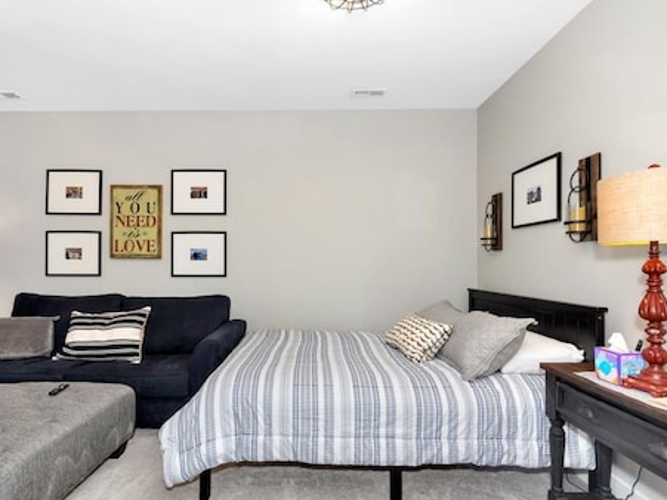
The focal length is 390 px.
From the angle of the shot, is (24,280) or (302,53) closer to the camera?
(302,53)

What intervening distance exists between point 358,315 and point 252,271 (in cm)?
107

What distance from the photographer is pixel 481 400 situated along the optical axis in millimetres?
1861

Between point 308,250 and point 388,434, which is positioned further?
point 308,250

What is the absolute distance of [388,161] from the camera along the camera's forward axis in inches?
144

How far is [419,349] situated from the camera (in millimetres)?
2311

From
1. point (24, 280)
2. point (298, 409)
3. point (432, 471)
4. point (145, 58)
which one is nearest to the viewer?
point (298, 409)

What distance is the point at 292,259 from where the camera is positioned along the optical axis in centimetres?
358

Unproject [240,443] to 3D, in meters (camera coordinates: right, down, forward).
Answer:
(-0.45, 0.92, 1.76)

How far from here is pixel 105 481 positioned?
6.42ft

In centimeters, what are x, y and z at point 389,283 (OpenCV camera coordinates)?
(50, 32, 362)

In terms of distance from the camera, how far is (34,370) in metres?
2.52

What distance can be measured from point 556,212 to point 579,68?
0.81 meters

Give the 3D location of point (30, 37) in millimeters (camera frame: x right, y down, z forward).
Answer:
(-1919, -1335, 2375)

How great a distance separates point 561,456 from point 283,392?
129cm

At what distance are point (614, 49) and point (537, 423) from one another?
1.89m

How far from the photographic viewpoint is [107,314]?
2976mm

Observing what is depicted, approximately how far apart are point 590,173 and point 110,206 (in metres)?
3.69

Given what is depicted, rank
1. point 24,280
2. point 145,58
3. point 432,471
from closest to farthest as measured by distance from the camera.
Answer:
point 432,471 < point 145,58 < point 24,280

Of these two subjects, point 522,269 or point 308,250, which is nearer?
point 522,269

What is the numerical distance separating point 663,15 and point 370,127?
2.12m

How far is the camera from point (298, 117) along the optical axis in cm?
363

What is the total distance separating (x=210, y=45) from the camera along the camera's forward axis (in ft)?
8.34
